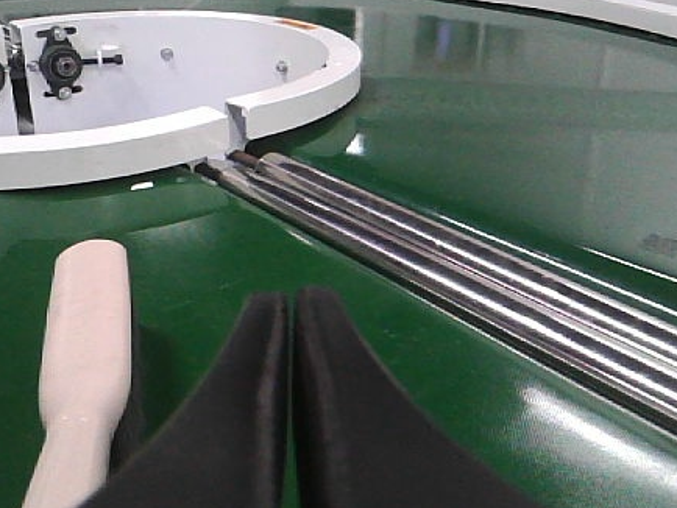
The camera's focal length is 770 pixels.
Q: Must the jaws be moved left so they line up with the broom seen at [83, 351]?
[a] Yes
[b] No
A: a
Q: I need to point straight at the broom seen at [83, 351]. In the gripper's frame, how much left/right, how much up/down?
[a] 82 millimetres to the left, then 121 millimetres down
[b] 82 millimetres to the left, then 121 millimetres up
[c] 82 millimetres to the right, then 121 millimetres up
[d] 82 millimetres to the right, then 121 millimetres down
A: a
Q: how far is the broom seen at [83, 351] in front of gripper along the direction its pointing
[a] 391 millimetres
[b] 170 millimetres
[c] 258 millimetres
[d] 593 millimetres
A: b
